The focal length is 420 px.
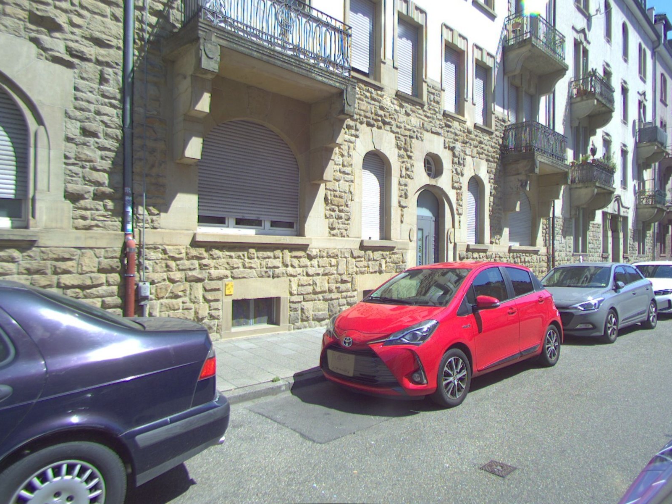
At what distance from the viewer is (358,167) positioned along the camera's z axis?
30.3 feet

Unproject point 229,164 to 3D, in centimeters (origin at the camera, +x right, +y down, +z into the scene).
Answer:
(-189, -150, 742)

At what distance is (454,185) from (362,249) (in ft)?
13.5

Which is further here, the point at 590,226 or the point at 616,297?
the point at 590,226

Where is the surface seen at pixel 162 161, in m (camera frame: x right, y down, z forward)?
(-2.69, -1.36, 6.44)

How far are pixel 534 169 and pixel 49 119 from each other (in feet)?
41.2

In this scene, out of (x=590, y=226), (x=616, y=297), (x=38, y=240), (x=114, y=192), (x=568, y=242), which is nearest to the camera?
(x=38, y=240)

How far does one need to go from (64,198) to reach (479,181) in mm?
11047

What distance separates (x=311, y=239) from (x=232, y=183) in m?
1.84

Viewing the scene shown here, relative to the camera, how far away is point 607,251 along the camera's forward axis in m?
20.4

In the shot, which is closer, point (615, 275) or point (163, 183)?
point (163, 183)

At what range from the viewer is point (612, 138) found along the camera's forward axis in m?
21.4

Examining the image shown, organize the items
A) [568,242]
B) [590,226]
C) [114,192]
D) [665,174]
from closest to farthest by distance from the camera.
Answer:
[114,192] → [568,242] → [590,226] → [665,174]

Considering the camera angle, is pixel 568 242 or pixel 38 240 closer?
pixel 38 240

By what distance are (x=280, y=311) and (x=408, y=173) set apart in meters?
4.77

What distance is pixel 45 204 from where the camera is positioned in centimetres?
545

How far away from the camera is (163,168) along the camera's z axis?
21.1 feet

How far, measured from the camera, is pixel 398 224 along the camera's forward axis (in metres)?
10.2

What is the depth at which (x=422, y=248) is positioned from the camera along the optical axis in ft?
36.8

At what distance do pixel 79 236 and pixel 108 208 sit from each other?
0.55 m

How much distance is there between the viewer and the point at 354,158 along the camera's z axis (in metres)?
9.13

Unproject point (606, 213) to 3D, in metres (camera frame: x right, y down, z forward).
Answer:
(13.83, -1.91, 21.31)

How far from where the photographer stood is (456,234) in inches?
466
